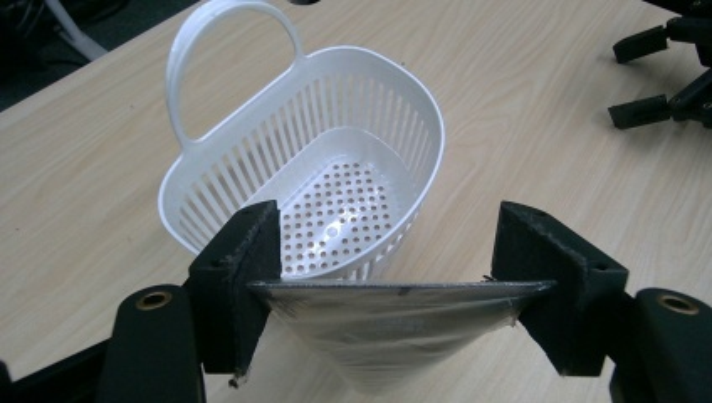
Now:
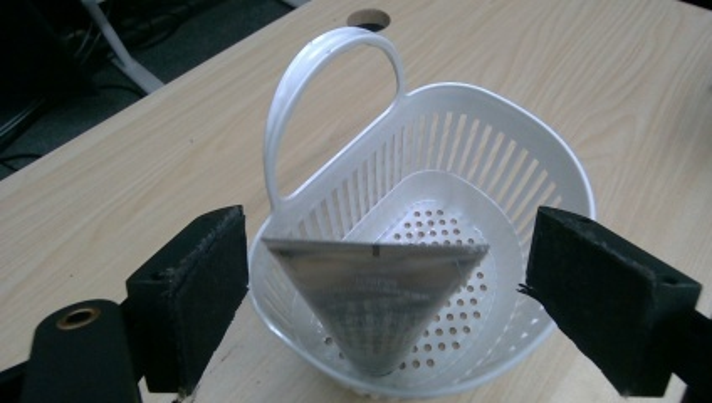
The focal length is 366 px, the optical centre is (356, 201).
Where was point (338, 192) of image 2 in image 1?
[249, 140]
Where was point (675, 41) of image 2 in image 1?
[576, 16]
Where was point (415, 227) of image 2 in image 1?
[333, 178]
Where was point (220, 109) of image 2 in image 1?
[160, 77]
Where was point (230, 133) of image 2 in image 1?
hidden
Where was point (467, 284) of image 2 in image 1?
[375, 224]
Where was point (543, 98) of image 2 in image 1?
[457, 65]
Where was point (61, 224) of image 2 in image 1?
[4, 184]
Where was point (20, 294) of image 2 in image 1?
out of view
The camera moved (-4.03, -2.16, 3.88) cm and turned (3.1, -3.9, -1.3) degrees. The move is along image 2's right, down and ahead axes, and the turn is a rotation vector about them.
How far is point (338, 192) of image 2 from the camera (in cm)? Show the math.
Same point in image 1: (249, 140)
Lens distortion: small
Corrected for the turn = (249, 140) rotated by (-3.1, 3.9, 1.3) degrees = (277, 159)
Shift in x = 277 - 338 = -61 px
Pixels from centre = 277 - 356 = -79 px
Depth = (focal length * move right - pixels from centre * move ahead) / shift = (366 * (-4.03) - (-79) * 3.88) / (-61) = (-1474.98 - (-306.52)) / (-61) = -1168.46 / (-61) = 19.2 cm
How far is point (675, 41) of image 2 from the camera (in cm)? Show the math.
Same point in image 1: (576, 16)
Lens distortion: small
Corrected for the turn = (576, 16) rotated by (-3.1, 3.9, 1.3) degrees = (609, 38)
Shift in x = 609 - 675 = -66 px
Pixels from centre = 609 - 356 = 253 px
Depth = (focal length * move right - pixels from centre * move ahead) / shift = (366 * (-4.03) - 253 * 3.88) / (-66) = (-1474.98 - 981.64) / (-66) = -2456.62 / (-66) = 37.2 cm
